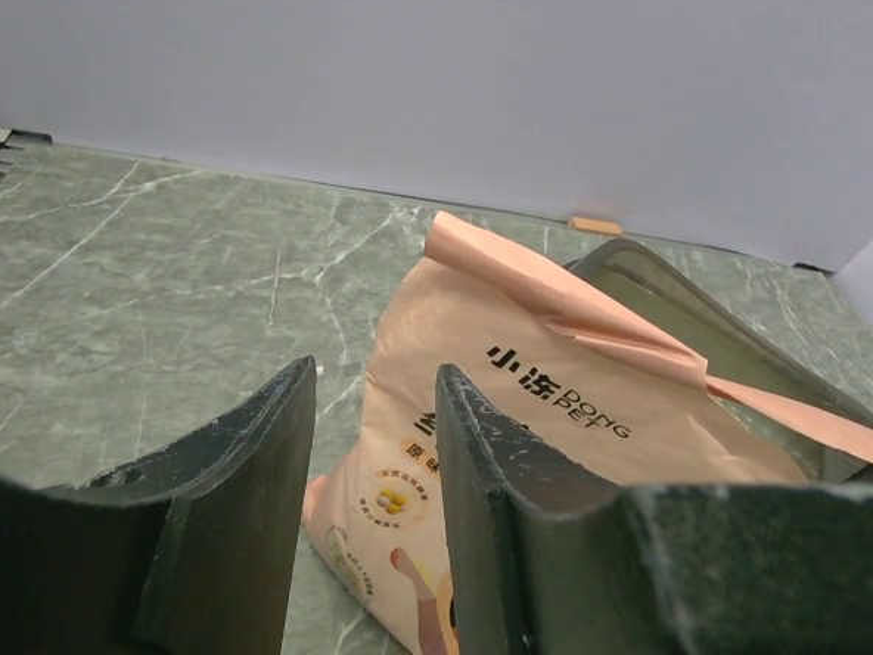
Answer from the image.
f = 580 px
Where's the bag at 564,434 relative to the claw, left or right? right
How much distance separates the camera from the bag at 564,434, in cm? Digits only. 24.7
